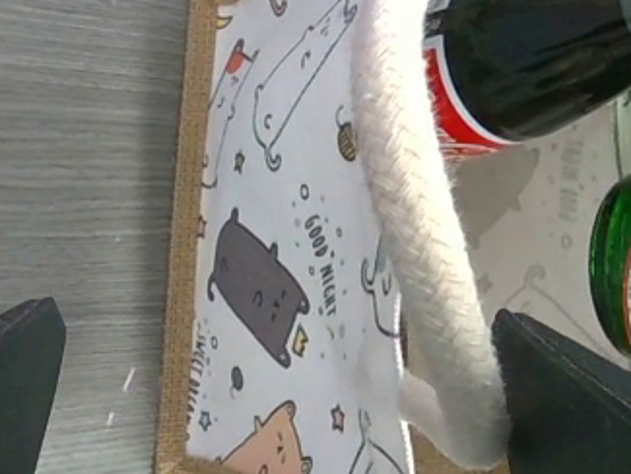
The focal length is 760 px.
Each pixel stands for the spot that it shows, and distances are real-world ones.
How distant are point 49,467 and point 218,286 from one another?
0.314 feet

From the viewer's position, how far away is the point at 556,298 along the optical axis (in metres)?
0.32

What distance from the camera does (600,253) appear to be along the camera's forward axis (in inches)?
8.91

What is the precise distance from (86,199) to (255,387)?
0.339 ft

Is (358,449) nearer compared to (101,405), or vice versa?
(358,449)

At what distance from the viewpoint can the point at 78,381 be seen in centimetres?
30.0

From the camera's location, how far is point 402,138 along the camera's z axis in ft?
0.33

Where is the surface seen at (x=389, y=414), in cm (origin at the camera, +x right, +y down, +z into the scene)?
(1.9, 4.7, 20.1)

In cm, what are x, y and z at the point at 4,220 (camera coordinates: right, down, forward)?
(-11.9, -0.6, 28.7)

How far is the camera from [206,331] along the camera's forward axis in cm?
31.2

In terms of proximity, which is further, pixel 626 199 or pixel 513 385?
pixel 626 199

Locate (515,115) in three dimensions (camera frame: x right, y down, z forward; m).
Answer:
(0.058, -0.035, 0.222)

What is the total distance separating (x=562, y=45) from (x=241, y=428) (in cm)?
17.6

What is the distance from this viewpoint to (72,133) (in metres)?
0.30

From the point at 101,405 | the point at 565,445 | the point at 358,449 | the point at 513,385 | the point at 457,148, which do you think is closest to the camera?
the point at 565,445

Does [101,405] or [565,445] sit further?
[101,405]

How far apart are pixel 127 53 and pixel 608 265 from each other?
0.21 metres

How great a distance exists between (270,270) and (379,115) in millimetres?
170

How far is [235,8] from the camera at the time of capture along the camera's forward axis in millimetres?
316

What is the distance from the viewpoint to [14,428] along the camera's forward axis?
122 mm

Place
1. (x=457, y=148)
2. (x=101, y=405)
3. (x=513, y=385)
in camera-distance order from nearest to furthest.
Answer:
(x=513, y=385) → (x=457, y=148) → (x=101, y=405)

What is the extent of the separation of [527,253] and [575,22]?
0.504ft

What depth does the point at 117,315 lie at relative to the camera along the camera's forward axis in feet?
1.02
